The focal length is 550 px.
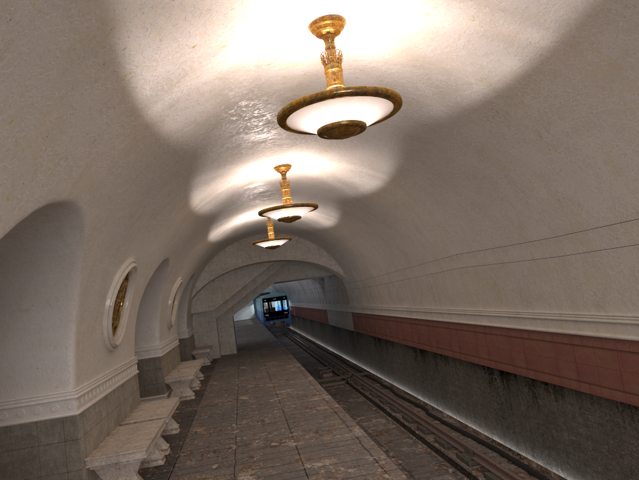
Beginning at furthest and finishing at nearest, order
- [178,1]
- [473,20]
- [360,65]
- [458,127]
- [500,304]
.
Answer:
1. [500,304]
2. [458,127]
3. [360,65]
4. [473,20]
5. [178,1]

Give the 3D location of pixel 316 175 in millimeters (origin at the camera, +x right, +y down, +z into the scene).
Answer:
(-51, -1164, 10074)

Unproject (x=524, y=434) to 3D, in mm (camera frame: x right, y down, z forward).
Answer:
(3063, 2895, 8269)

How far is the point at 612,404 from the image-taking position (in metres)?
6.16

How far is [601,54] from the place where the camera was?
411cm

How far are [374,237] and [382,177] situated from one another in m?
3.94

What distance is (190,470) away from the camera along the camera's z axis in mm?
6490

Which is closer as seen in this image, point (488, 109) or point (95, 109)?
point (95, 109)

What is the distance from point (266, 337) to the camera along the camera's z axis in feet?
87.5

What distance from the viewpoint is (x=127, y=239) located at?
265 inches

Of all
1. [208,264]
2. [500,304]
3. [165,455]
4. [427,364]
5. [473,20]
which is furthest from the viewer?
[208,264]

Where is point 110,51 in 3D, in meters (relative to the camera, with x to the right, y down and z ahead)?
(-1.27, -1.14, 3.37)

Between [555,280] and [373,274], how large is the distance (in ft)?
28.1

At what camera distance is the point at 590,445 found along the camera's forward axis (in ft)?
21.9

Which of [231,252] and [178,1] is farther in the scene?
[231,252]

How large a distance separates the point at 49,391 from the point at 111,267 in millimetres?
1567

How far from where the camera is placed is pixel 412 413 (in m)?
11.4

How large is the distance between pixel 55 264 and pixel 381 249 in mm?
8729

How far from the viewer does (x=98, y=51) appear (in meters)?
3.27

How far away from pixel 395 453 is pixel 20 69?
8.88 meters

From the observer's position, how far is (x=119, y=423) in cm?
729

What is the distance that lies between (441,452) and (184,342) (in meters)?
10.2

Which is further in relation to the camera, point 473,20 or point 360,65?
point 360,65
